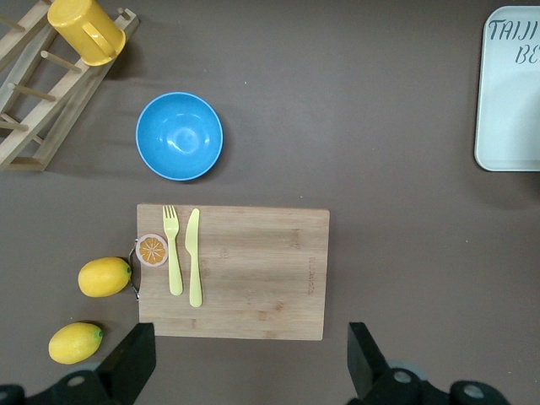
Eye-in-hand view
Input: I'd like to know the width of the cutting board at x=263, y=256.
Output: 12.7 inches
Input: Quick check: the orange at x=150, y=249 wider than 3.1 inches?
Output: no
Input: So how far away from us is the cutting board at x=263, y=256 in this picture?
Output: 22.4 inches
